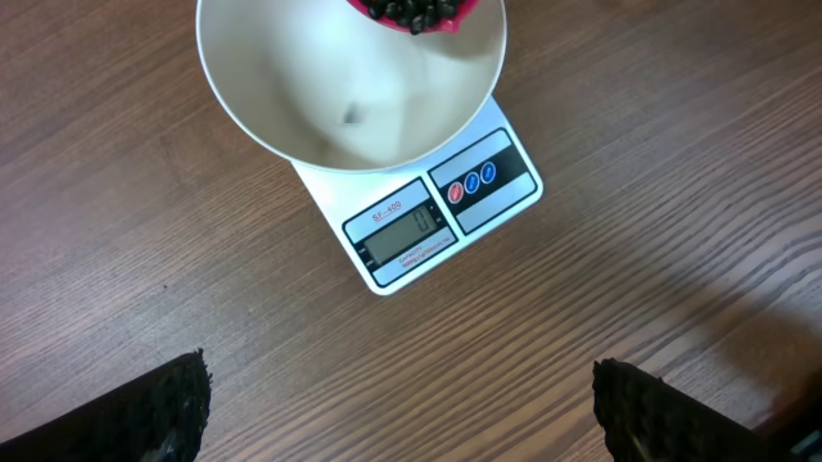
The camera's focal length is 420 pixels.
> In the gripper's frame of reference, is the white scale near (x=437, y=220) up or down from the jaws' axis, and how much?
Down: 5.5 centimeters
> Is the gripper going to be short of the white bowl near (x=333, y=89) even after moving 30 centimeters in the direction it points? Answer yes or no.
No
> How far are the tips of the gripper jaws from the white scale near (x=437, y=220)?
~21.6 centimeters
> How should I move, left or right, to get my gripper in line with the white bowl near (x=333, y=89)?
Left
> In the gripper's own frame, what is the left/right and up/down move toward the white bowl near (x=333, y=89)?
Left: 5.6 centimeters, up: 3.3 centimeters
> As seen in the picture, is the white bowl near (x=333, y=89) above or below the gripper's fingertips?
Above
